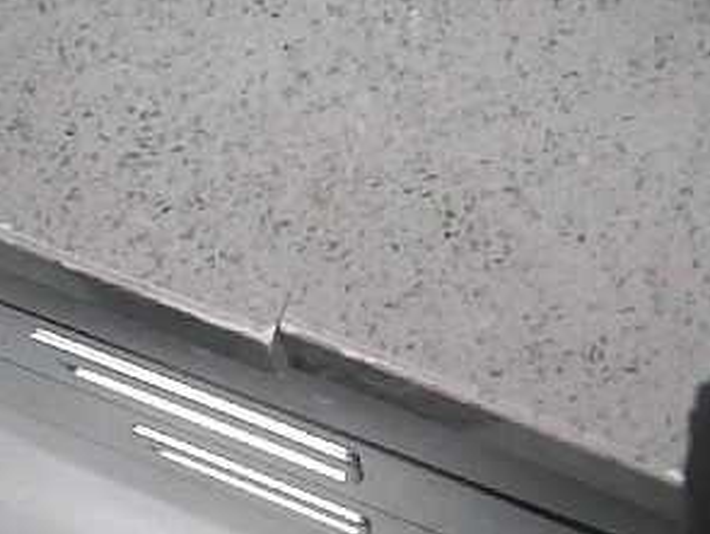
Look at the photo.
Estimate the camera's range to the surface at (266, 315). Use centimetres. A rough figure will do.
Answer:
around 29 centimetres
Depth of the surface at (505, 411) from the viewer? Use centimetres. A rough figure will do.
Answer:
around 29 centimetres
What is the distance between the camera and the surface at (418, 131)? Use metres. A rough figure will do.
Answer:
around 0.31 metres
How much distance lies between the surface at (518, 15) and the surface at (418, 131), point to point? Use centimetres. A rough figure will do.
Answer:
around 4 centimetres
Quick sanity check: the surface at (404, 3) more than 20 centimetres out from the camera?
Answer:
yes
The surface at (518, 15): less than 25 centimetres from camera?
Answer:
no
